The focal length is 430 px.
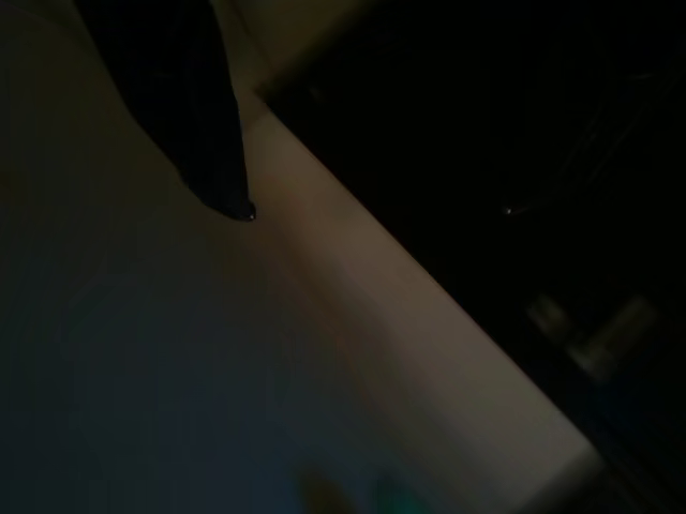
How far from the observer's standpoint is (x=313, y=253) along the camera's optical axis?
879mm

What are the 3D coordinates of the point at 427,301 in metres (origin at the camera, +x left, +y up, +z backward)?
(-0.158, -0.075, -0.813)

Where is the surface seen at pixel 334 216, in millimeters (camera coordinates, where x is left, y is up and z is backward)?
(20, 95, -884)

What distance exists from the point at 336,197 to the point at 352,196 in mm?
37

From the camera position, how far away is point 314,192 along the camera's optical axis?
0.905m

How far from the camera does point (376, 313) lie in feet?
2.727

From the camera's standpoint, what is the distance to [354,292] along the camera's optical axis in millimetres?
849

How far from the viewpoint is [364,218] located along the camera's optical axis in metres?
0.867

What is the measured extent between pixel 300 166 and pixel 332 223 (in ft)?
0.498

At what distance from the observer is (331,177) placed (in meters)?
0.897

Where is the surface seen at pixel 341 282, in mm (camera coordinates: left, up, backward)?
(7, -40, -856)

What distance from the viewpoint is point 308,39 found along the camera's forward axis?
90.3 cm

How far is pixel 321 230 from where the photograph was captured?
88.6 cm

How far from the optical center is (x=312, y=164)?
0.917 meters
